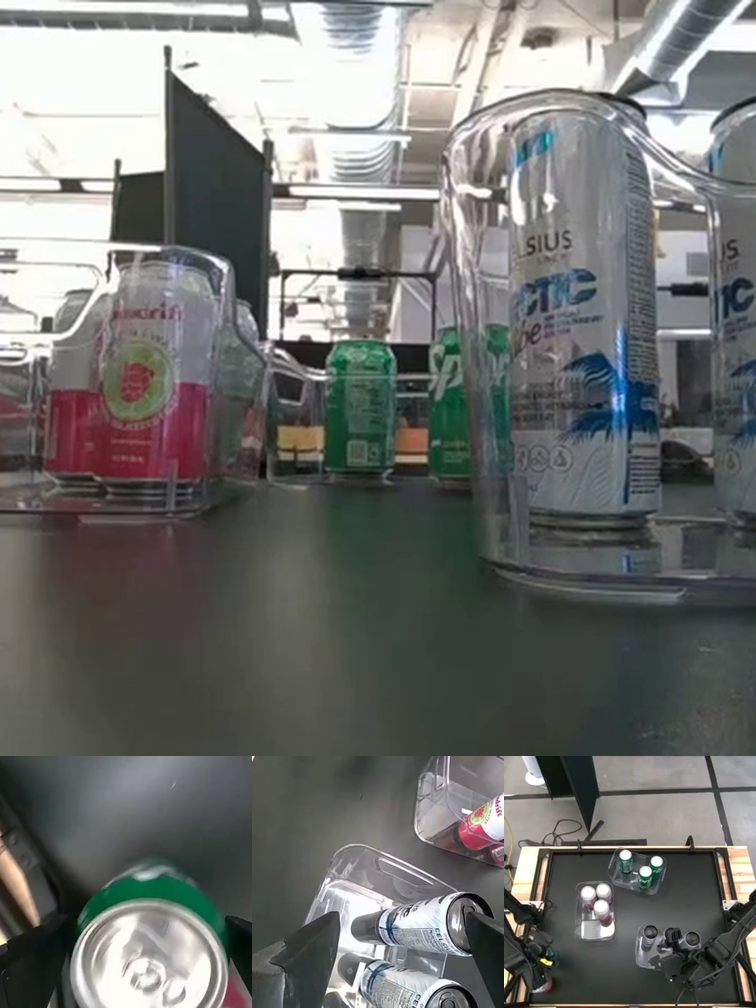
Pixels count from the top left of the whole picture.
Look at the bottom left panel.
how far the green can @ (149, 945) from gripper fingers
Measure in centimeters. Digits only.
2.8

